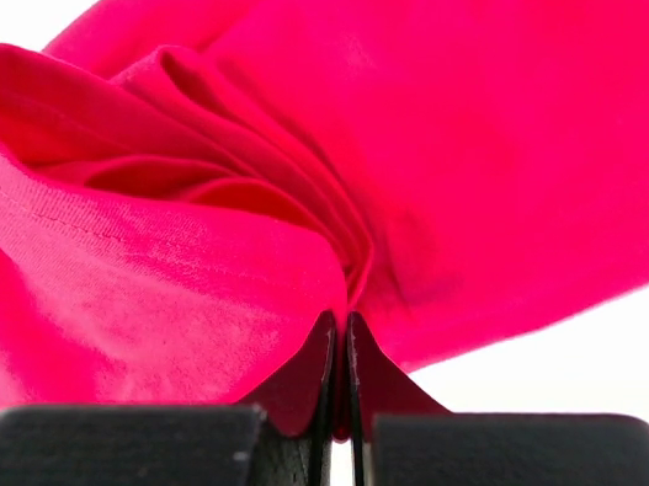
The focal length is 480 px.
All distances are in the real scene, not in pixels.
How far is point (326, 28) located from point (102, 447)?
0.463 feet

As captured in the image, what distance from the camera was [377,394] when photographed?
0.082m

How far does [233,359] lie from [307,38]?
106mm

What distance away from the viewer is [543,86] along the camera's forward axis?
0.148 metres

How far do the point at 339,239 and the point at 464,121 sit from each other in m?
0.056

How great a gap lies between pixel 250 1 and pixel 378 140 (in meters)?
0.057

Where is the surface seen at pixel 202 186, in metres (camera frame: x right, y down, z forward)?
(-0.039, -0.018, 0.156)

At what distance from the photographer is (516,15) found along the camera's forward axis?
0.140 m

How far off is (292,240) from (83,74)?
75 mm

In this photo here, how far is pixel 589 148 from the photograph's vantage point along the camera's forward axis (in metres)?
0.153

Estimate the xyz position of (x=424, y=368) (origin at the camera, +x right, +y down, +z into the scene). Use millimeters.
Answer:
(40, 51, 191)

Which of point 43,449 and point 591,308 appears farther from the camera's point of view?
point 591,308

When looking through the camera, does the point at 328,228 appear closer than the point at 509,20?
No

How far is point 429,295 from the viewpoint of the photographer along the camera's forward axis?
172mm

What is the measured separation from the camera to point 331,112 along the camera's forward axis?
0.156 m

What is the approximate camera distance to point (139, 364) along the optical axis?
174 mm

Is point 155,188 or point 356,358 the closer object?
point 356,358

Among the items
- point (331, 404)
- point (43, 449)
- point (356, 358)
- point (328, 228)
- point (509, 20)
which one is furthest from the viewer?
point (328, 228)

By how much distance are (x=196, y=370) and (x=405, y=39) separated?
5.05 inches

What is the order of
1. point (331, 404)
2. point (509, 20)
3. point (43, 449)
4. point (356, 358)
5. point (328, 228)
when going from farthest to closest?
point (328, 228) → point (509, 20) → point (356, 358) → point (331, 404) → point (43, 449)

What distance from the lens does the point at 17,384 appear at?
0.178m

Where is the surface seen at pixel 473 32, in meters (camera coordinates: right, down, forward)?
(0.045, -0.063, 0.144)

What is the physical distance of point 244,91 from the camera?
0.157 m
